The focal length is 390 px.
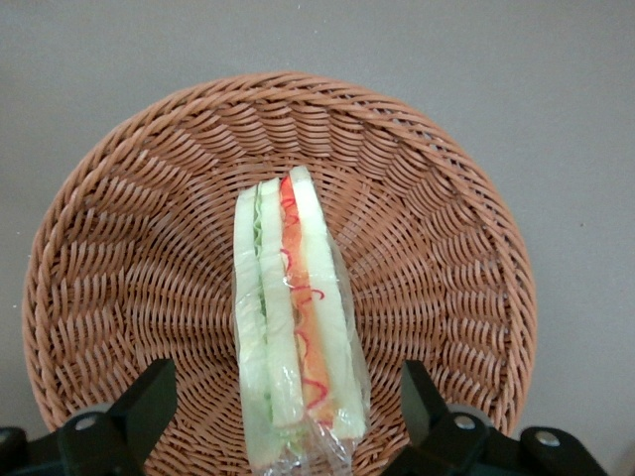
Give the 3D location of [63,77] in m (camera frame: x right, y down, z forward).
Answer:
(-0.172, -0.110, 0.255)

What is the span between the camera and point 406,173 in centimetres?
22.8

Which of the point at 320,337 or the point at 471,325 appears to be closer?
the point at 320,337

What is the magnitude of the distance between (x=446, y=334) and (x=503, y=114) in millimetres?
154

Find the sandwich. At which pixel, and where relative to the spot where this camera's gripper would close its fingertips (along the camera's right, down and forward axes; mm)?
[295, 322], offset (1, -19, 0)

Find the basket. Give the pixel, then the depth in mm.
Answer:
(119,248), 246 mm

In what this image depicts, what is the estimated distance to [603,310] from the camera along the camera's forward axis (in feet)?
0.901

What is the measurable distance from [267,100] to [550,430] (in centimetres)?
18.7

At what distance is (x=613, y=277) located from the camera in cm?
27.2

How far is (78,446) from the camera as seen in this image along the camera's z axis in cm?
9.5

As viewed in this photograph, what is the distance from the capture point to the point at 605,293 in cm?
27.3

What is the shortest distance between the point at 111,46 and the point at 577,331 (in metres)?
0.379

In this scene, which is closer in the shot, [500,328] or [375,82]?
[500,328]

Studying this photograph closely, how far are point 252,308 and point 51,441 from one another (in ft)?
0.275

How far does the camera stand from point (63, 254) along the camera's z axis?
21.9 cm

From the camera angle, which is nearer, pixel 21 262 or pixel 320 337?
pixel 320 337

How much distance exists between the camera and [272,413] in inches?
5.87

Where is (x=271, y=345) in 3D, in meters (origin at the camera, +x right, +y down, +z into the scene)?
(-0.020, 0.043, 0.160)

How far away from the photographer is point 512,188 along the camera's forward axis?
0.868 ft
